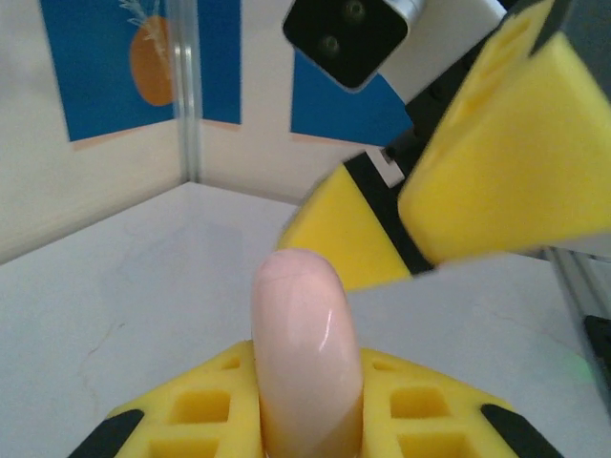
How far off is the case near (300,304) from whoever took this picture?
2.7 in
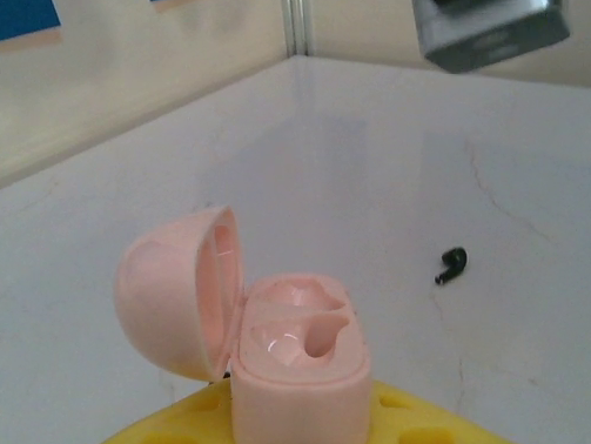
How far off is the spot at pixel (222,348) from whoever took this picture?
2.9 in
